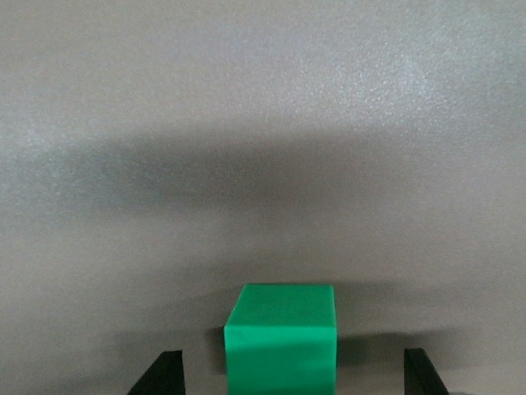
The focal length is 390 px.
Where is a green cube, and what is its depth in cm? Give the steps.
Location: (281, 325)
Edges: (226, 352), (335, 352)
Apparent size = 335 − 226 = 109 px
True size ≈ 3.5 cm
Distance = focal length × true size / apparent size = 390 × 3.5 / 109 = 12.5 cm
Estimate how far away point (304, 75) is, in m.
0.132
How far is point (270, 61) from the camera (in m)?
0.131
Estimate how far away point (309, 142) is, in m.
0.137
